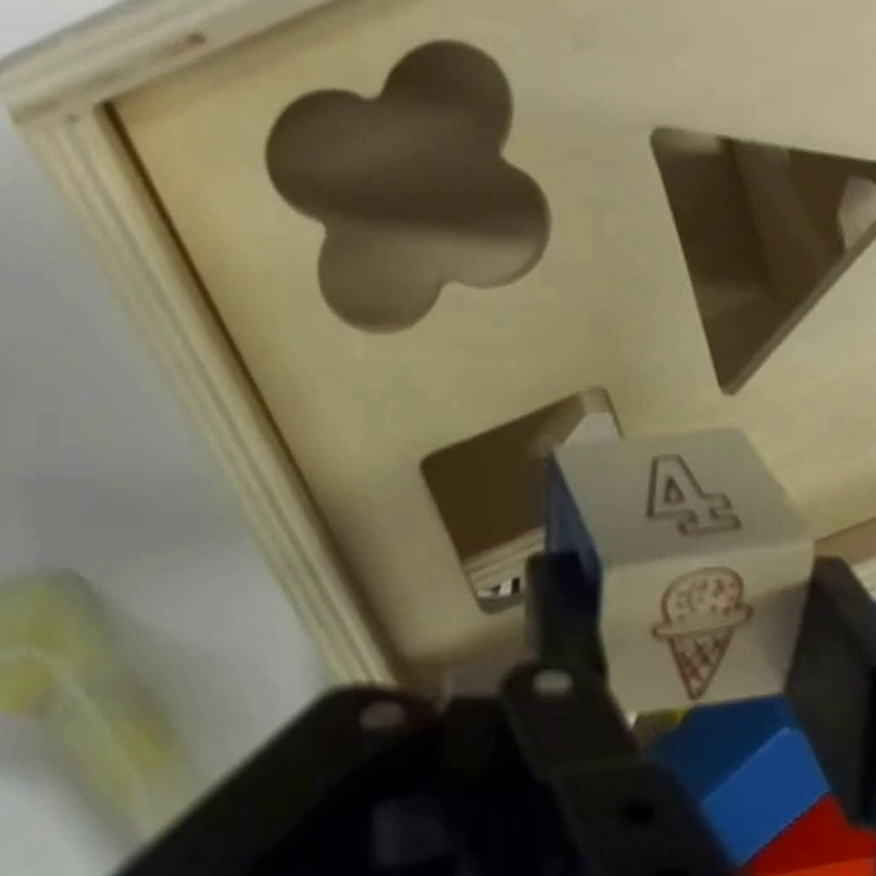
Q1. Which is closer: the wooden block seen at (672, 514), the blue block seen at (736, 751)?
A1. the wooden block

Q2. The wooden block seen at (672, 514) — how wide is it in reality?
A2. 1.2 inches

